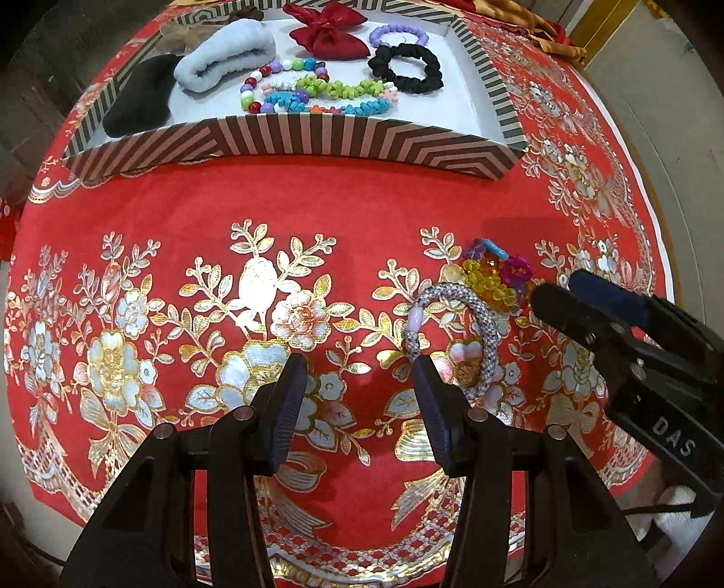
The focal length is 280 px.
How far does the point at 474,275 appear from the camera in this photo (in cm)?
14.4

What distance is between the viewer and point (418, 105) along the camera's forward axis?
0.168 metres

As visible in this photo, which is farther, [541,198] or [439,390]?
[541,198]

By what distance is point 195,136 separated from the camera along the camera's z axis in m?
0.117

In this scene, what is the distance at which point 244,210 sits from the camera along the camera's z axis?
140 mm

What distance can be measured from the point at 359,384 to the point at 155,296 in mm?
121

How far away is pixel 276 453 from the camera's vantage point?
0.230 ft

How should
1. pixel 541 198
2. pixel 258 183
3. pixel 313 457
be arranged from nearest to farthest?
pixel 313 457
pixel 258 183
pixel 541 198

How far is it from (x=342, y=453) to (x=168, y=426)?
8.6 centimetres

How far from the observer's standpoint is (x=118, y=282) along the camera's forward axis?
4.85 inches

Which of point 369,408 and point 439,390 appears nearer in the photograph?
point 439,390

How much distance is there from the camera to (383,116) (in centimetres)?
16.1

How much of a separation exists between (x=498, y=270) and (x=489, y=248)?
1.3cm

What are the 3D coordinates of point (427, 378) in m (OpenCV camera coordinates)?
(0.026, 0.031, 0.101)

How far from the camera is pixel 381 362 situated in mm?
135

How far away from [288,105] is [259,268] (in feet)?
0.346

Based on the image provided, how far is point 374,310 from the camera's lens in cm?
13.9

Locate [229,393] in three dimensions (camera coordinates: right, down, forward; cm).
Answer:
(-6.4, 4.8, 12.2)

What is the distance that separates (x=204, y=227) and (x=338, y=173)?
3.26 inches

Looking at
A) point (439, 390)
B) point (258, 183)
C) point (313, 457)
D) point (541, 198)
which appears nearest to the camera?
point (439, 390)

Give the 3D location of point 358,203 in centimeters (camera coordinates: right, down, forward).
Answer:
(0.0, -5.1, 14.9)

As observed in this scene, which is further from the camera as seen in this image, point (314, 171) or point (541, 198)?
point (541, 198)

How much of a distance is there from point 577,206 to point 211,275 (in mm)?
276
